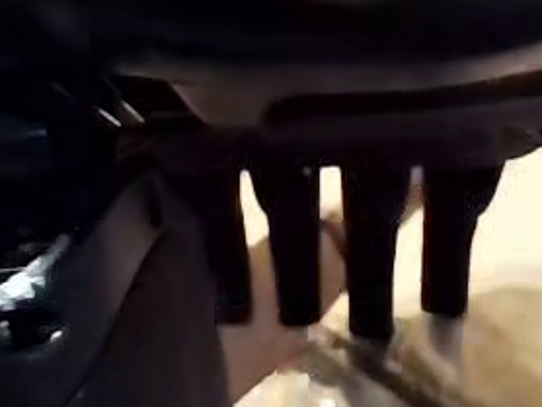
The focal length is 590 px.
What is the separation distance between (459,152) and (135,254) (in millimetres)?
43

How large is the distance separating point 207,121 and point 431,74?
2.5 cm

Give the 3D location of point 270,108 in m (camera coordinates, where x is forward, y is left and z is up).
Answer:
(0.065, 0.000, 0.010)

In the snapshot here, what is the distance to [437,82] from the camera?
0.059 m

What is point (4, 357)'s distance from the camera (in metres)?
0.045

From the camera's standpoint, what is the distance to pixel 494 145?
0.074 metres

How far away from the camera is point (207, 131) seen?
7.0cm

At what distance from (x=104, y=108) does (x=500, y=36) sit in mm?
39

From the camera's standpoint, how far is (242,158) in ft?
0.242

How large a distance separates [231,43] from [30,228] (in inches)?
0.99

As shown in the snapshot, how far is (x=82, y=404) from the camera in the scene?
0.050 metres

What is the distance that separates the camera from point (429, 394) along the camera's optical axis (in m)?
0.116

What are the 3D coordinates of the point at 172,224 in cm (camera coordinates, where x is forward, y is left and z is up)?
(6.5, 1.1, -0.2)

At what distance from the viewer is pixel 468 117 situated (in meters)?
0.067

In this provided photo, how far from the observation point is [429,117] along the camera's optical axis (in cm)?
6.7

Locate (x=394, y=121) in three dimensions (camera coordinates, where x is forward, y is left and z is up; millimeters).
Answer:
(68, -14, 9)
